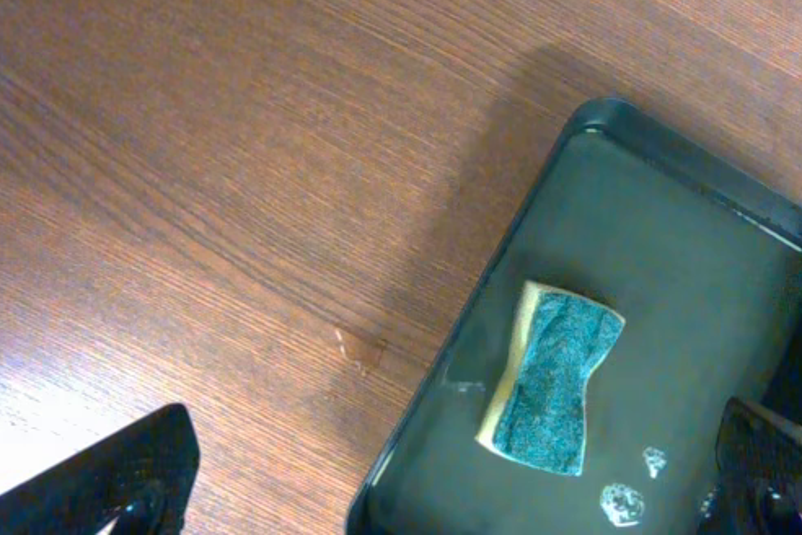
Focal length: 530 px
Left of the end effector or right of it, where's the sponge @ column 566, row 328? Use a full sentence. In this image, the sponge @ column 566, row 328 sits on the gripper's right.
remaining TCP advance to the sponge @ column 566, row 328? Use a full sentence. The gripper's remaining advance to be level with the sponge @ column 566, row 328 is 159 mm.
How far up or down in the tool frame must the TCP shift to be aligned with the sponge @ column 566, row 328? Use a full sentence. The gripper's vertical error to the sponge @ column 566, row 328, expressed in its own frame, is 91 mm down.
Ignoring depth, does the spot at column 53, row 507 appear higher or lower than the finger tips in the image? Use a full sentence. The spot at column 53, row 507 is lower in the image.
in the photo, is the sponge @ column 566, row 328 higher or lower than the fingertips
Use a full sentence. The sponge @ column 566, row 328 is higher in the photo.
